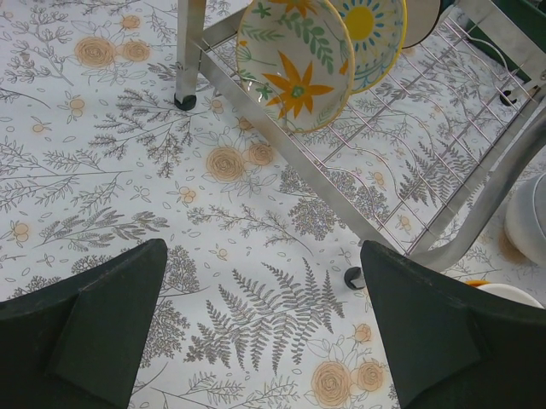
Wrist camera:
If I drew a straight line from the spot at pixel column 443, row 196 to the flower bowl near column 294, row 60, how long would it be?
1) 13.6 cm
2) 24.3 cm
2
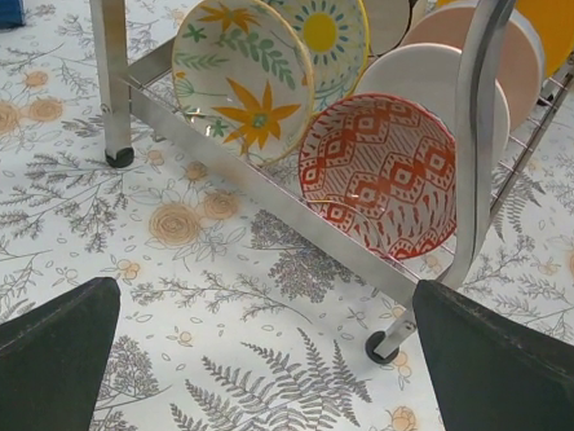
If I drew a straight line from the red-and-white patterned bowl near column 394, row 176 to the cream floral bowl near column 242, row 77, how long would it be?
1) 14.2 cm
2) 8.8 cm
1
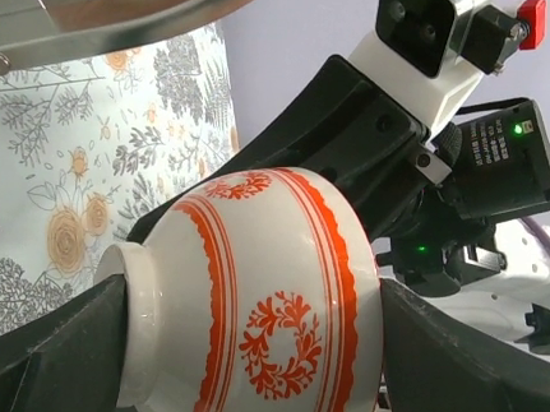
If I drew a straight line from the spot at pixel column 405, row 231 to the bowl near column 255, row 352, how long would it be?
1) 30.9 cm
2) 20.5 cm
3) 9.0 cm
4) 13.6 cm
2
